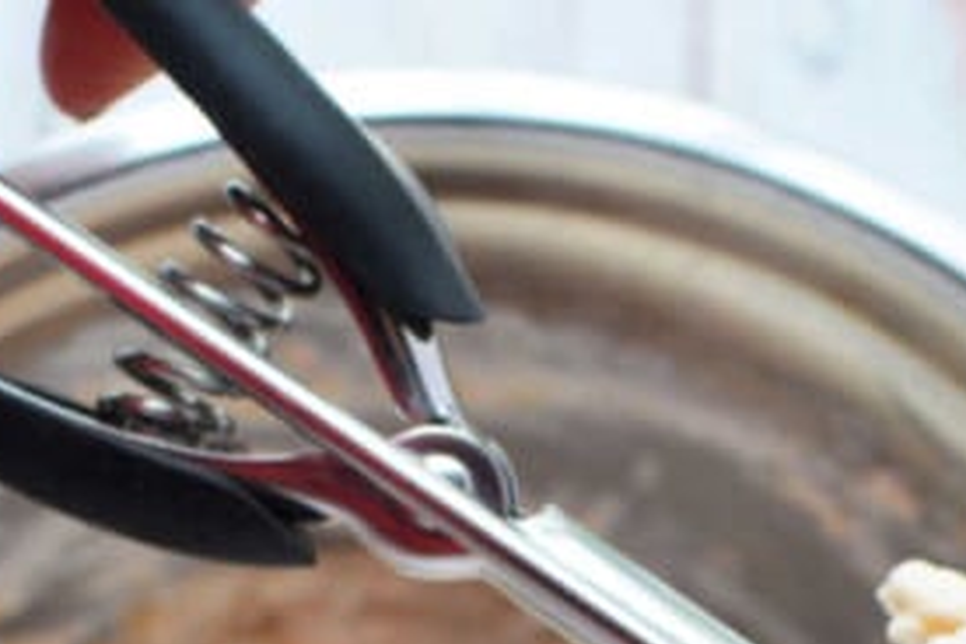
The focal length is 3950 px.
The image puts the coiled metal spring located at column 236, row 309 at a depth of 375mm.
